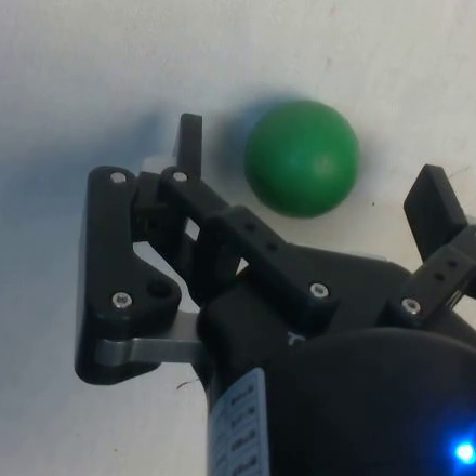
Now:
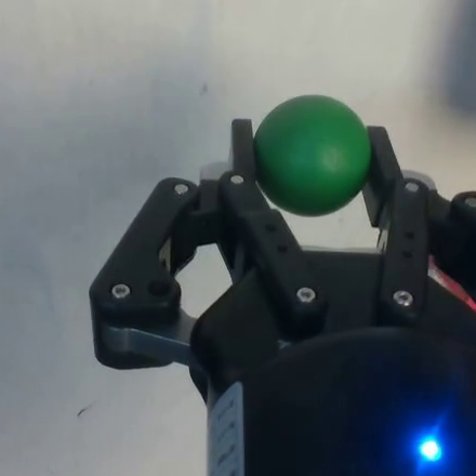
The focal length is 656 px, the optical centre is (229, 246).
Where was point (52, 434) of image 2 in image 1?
[137, 407]
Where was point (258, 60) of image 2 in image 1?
out of view
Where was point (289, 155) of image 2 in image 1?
moved
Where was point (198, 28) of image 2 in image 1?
out of view
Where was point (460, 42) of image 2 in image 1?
out of view
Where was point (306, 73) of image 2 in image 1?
out of view
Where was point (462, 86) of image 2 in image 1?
out of view
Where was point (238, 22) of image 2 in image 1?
out of view
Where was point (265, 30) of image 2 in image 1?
out of view
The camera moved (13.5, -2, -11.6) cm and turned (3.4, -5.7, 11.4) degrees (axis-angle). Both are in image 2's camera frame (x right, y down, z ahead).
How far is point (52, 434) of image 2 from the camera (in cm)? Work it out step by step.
Same point in image 1: (137, 407)
Lens distortion: small
Without the rotation = (137, 407) rotated by (-3.4, 5.7, -11.4) degrees = (239, 456)
Parallax in x = 239 − 52 = 187 px
Pixels from centre = 239 − 229 = 10 px
Depth = (focal length × move right − pixels from centre × move ahead) ÷ parallax = (656 × 13.5 − 10 × (-11.6)) ÷ 187 = (8856 − (-116)) ÷ 187 = 8972 ÷ 187 = 48.0 cm
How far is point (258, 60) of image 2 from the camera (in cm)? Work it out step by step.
Same point in image 1: out of view, so can't triangulate
Estimated depth ≈ 35.0 cm
